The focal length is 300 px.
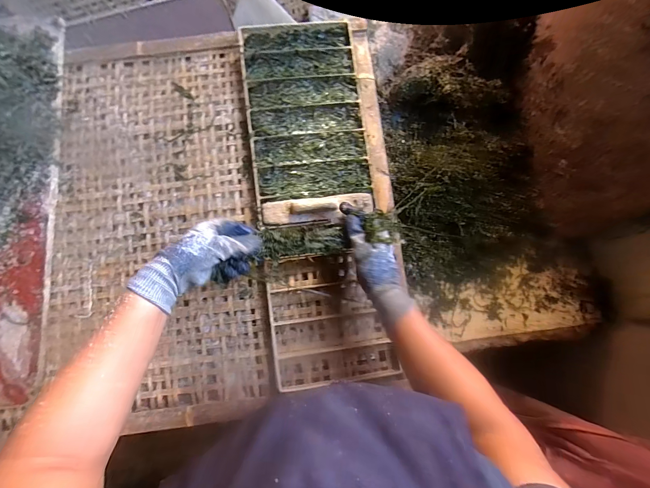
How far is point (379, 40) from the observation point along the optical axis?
0.92 m

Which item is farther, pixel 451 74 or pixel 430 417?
pixel 451 74

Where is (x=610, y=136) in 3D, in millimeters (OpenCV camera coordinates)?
(552, -208, 571)

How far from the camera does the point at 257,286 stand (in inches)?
22.46

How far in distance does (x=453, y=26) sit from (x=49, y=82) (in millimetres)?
998

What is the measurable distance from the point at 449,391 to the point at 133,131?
0.74m

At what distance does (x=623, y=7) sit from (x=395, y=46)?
54.0 centimetres

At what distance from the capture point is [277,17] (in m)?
0.81

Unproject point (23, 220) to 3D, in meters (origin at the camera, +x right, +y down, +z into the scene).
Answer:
(-0.586, -0.046, 0.576)

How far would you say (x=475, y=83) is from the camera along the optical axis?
0.81 metres

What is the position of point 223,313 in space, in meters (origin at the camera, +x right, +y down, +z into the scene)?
(-0.196, 0.133, 0.570)

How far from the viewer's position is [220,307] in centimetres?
56.9

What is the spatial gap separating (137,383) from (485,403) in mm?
415

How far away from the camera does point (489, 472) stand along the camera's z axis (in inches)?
8.94

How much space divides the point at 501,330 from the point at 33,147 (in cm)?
102.6

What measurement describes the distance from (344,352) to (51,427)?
0.42m

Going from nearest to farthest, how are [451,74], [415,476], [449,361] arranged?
[415,476] < [449,361] < [451,74]

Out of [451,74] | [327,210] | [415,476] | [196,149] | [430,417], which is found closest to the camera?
[415,476]

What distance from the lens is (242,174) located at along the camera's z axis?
59.8 cm

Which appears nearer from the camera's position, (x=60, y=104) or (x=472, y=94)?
(x=60, y=104)

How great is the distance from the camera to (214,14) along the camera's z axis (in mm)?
815

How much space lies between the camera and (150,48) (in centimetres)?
65.3

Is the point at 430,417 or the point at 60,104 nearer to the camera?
the point at 430,417
